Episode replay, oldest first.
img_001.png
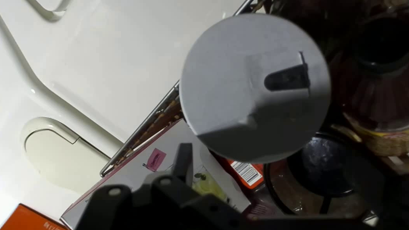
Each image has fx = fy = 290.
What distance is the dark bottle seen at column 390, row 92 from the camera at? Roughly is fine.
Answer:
approx. 7 inches
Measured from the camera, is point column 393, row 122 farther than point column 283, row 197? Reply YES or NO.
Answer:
NO
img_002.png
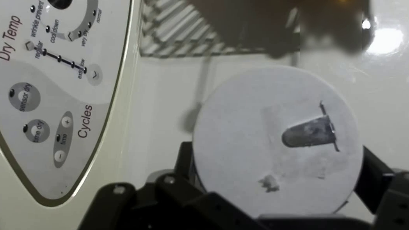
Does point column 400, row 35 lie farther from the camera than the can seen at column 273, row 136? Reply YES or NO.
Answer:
YES
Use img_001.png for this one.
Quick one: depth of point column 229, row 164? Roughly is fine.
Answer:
approx. 12 inches
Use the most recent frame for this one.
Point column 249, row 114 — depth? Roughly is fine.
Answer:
approx. 6 inches
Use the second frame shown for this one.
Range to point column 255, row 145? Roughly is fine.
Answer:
approx. 6 inches
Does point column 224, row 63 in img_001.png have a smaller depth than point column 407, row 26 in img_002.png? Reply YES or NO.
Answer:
YES
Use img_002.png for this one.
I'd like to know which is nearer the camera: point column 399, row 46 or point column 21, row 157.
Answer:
point column 21, row 157
